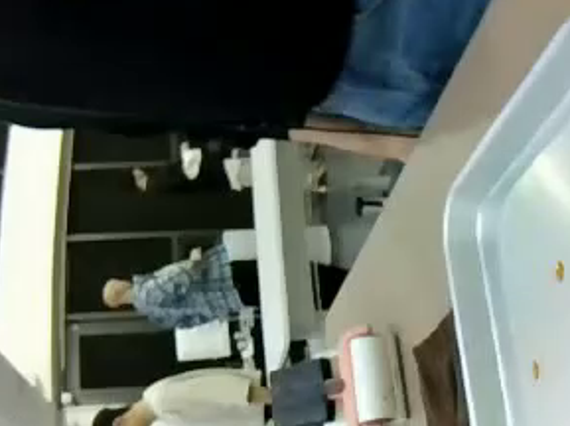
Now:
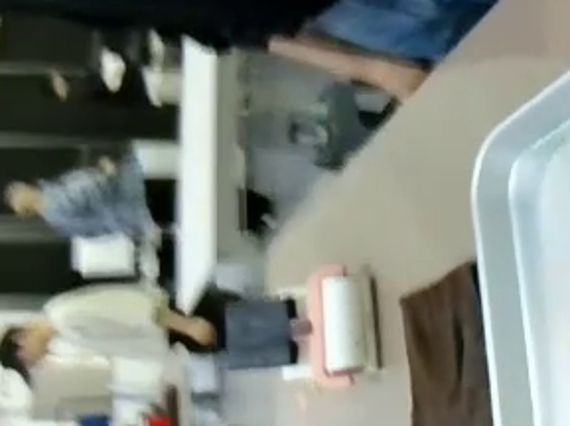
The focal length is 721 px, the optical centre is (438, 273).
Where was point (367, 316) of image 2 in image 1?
[394, 370]
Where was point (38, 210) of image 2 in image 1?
[129, 300]
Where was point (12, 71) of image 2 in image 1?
[93, 167]
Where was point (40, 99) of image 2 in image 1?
[121, 193]
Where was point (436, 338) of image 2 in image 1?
[440, 381]
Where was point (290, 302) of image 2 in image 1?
[325, 364]
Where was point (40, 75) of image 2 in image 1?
[120, 169]
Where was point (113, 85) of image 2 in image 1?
[191, 174]
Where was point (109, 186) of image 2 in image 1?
[197, 272]
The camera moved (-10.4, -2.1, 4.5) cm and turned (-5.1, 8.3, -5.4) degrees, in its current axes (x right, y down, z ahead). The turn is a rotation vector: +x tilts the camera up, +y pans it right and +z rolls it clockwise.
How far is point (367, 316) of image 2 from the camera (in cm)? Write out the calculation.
Match in image 1: (394, 370)
Lens distortion: small
Corrected for the turn = (394, 370) rotated by (5.1, -8.3, 5.4) degrees = (282, 297)
Disparity in x = 282 - 367 = -85 px
Pixels from centre = 282 - 438 = -156 px
Depth = (focal length * move right - pixels from centre * move ahead) / disparity = (721 * (-10.4) - (-156) * 4.5) / (-85) = (-7498.4 - (-702)) / (-85) = -6796.4 / (-85) = 80.0 cm
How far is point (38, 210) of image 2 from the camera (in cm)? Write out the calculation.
Match in image 1: (129, 300)
Lens distortion: too large to triangulate
Depth: about 372.4 cm
